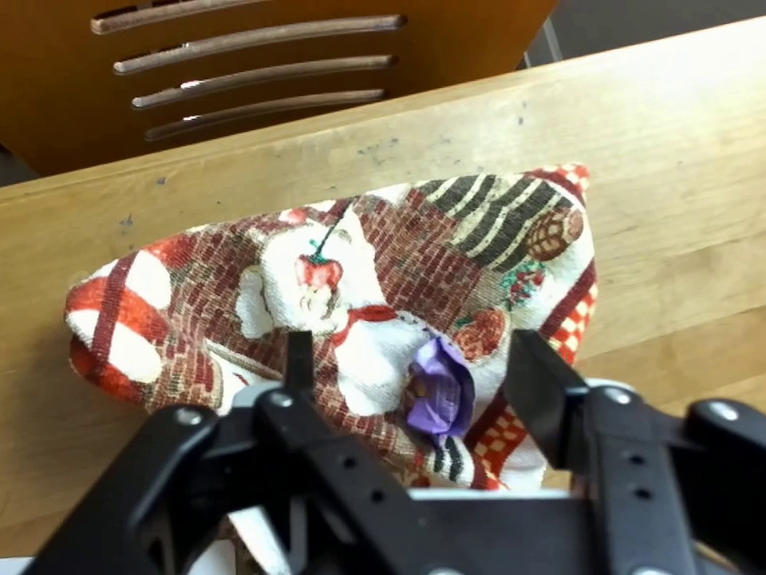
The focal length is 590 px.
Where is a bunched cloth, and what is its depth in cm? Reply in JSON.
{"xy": [211, 287], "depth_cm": 31.9}
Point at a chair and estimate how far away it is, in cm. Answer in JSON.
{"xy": [242, 72], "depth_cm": 43.5}
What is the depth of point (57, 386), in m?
0.332
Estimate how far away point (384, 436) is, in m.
0.302
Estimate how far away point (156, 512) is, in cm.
9.1
